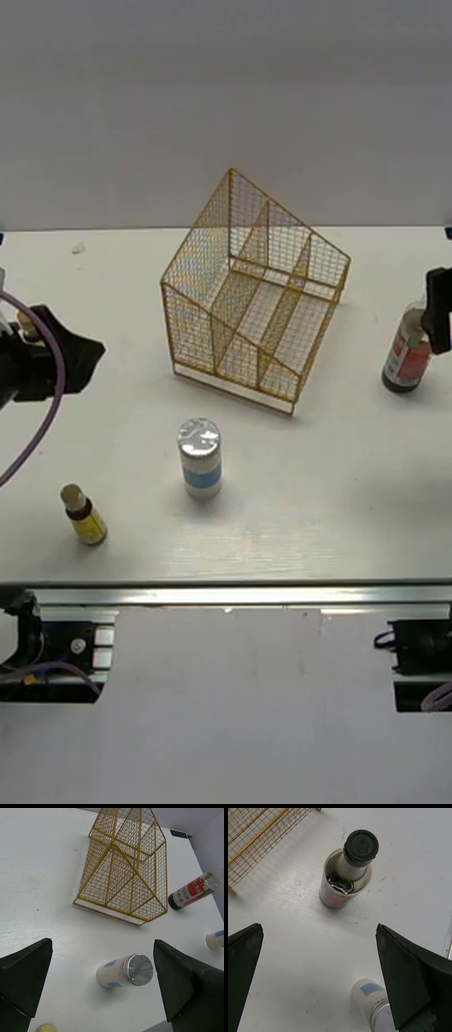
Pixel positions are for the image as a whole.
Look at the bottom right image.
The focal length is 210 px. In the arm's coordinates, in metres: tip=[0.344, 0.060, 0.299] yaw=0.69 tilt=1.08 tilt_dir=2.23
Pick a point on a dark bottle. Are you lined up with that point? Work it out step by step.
Dark bottle: at (347, 877)
Going straight down, the gripper lands at: (314, 939)
Offset right in the picture ≈ 0.034 m
Offset up in the picture ≈ 0.066 m
Picture right, in the arm's axes = (cos(yaw), sin(yaw)) = (cos(0.69), sin(0.69)) = (0.771, 0.637)
Picture up, in the arm's axes = (-sin(yaw), cos(yaw)) = (-0.637, 0.771)
Move = offset right * picture right + offset up * picture up = 0.034 * (0.771, 0.637) + 0.066 * (-0.637, 0.771) = (-0.016, 0.073) m
Target = tip + move = (0.344, 0.060) + (-0.016, 0.073) = (0.328, 0.133) m
Length of the move = sqrt((-0.016)^2 + 0.073^2) = 0.075 m
Lined up (within 0.02 m)? 0.075 >= 0.02, so no
